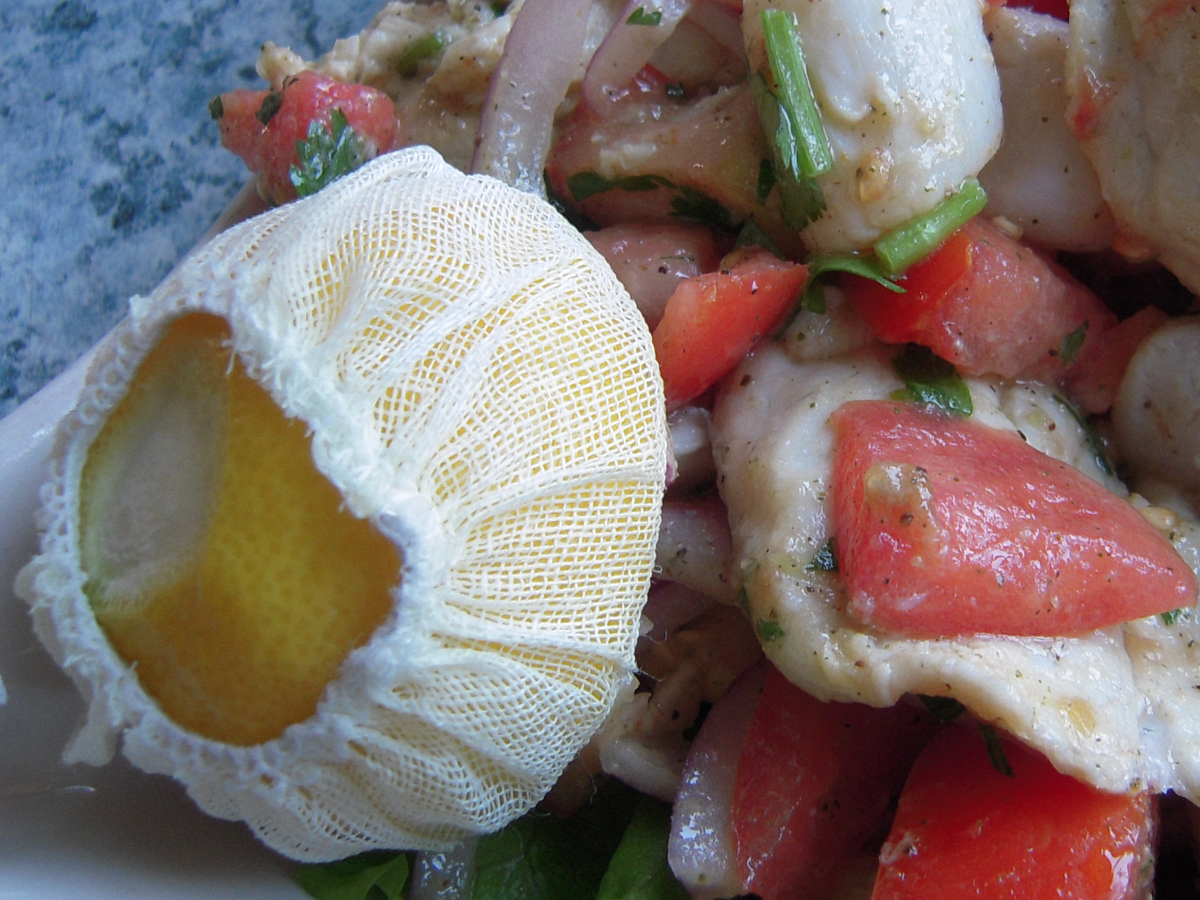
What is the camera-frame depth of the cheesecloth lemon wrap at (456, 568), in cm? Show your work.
Edges: (344, 176), (340, 860)
True size across the line of sight ≈ 6.0 cm
Size in the image = sqrt((344 - 340)^2 + (860 - 176)^2) = 684 px
Focal length ≈ 1910 px
Distance from the camera = focal length * true size / size in the image = 1910 * 6.0 / 684 = 16.8 cm
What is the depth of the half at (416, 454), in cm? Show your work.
Edges: (402, 147), (402, 847)
True size across the line of sight ≈ 6.2 cm
Size in the image = 847 - 147 = 700 px
Distance from the camera = focal length * true size / size in the image = 1910 * 6.2 / 700 = 16.9 cm
